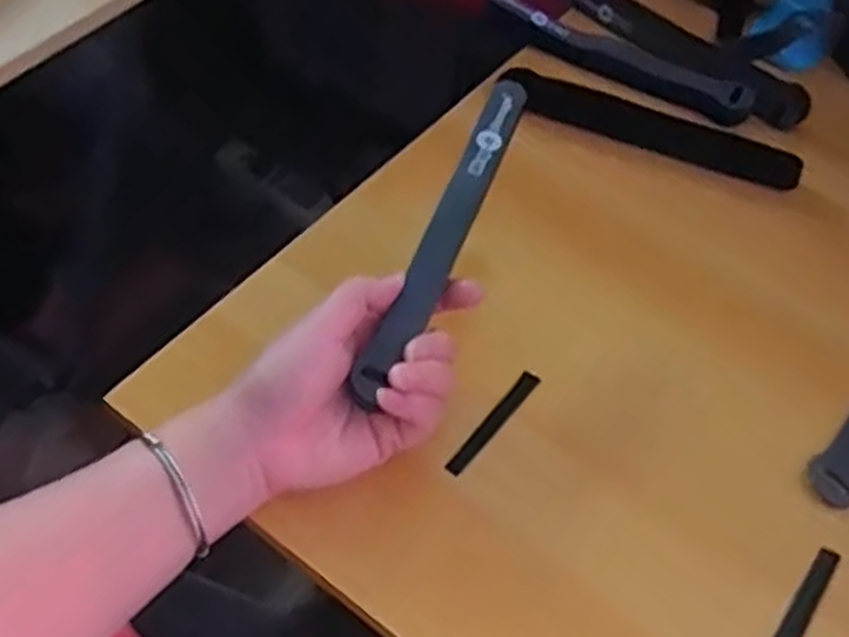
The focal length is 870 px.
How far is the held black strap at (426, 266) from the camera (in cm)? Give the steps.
Edge pixels: (521, 85), (359, 405)
True size ≈ 18.4 cm
Size in the image = √((521 − 359)² + (405 − 85)²) = 359 px
Distance from the camera = focal length × true size / size in the image = 870 × 18.4 / 359 = 44.6 cm
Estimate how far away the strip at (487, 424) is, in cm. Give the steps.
Edge pixels: (533, 374), (449, 472)
True size ≈ 6.4 cm
Size in the image = √((533 − 449)² + (472 − 374)²) = 129 px
Distance from the camera = focal length × true size / size in the image = 870 × 6.4 / 129 = 43.2 cm
